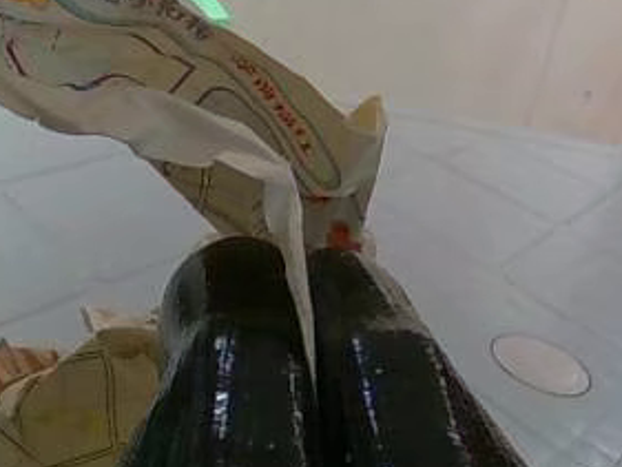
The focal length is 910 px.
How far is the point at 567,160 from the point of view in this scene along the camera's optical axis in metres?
0.824

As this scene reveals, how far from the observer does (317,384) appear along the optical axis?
0.242 feet

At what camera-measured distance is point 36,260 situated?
43.6 cm

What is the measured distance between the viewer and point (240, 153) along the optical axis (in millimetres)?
109

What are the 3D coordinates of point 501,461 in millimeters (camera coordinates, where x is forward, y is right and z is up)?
(70, 14, -17)

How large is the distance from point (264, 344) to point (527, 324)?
0.437m

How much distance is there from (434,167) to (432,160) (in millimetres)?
19

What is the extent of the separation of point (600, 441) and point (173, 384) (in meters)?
0.366

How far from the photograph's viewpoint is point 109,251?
45.9 cm

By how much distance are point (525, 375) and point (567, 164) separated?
16.14 inches

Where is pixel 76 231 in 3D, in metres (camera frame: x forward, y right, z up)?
(0.472, -0.126, 0.001)

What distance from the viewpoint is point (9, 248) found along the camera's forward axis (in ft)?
1.441

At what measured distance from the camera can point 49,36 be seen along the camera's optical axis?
0.369 feet

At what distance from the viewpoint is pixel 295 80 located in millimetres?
115

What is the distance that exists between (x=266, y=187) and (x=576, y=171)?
2.395 ft

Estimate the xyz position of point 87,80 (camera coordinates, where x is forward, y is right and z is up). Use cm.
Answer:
(11.3, -2.9, 2.0)

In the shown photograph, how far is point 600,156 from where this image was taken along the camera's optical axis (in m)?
0.856
